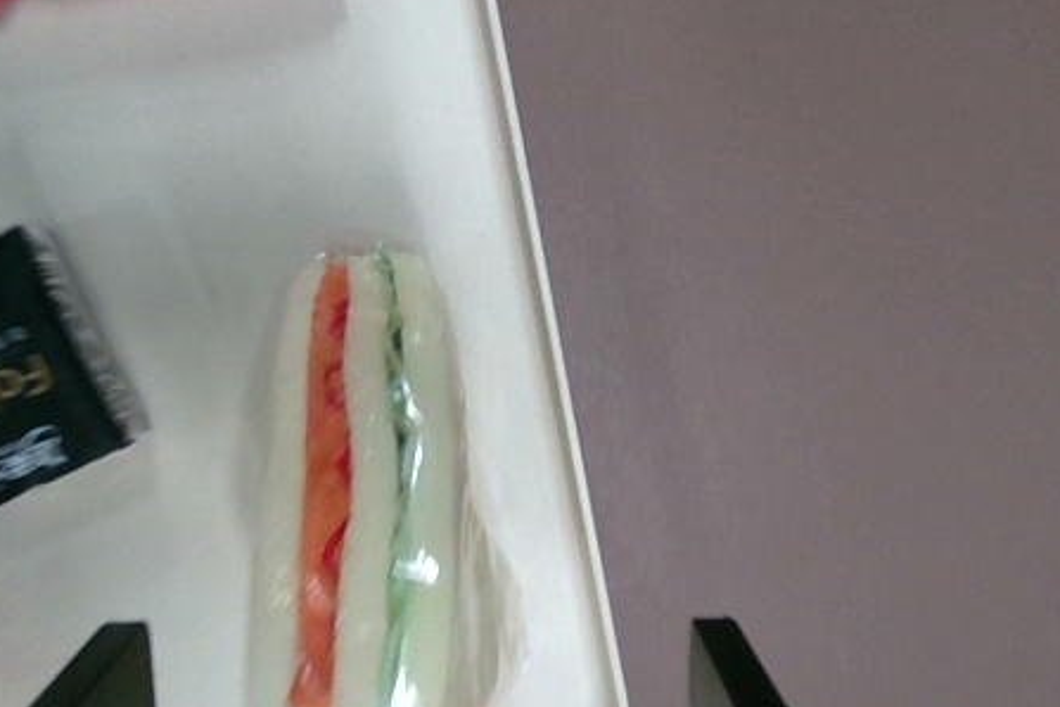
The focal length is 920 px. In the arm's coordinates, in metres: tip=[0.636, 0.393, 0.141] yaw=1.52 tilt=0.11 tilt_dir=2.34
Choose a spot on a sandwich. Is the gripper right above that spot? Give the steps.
Sandwich: at (361, 516)
Spot straight below the gripper: (427, 494)
Gap right in the image ≈ -0.017 m
Gap up in the image ≈ -0.004 m
Image right, in the arm's axes = (cos(yaw), sin(yaw)) = (cos(1.52), sin(1.52)) = (0.051, 0.999)
Image up, in the arm's axes = (-sin(yaw), cos(yaw)) = (-0.999, 0.051)
Move = gap right × image right + gap up × image up = -0.017 × (0.051, 0.999) + (-0.004) × (-0.999, 0.051) = (0.003, -0.017) m
Target = tip + move = (0.636, 0.393) + (0.003, -0.017) = (0.639, 0.376) m
Distance to move = √(0.003² + (-0.017)²) = 0.017 m
Lined up (within 0.02 m)? 0.017 < 0.02, so yes
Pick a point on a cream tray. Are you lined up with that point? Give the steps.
Cream tray: at (243, 100)
Spot straight below the gripper: (427, 494)
Gap right in the image ≈ -0.056 m
Gap up in the image ≈ 0.116 m
Image right, in the arm's axes = (cos(yaw), sin(yaw)) = (cos(1.52), sin(1.52)) = (0.051, 0.999)
Image up, in the arm's axes = (-sin(yaw), cos(yaw)) = (-0.999, 0.051)
Move = gap right × image right + gap up × image up = -0.056 × (0.051, 0.999) + 0.116 × (-0.999, 0.051) = (-0.119, -0.050) m
Target = tip + move = (0.636, 0.393) + (-0.119, -0.050) = (0.517, 0.343) m
Distance to move = √((-0.119)² + (-0.050)²) = 0.129 m
Lined up (within 0.02 m)? 0.129 ≥ 0.02, so no
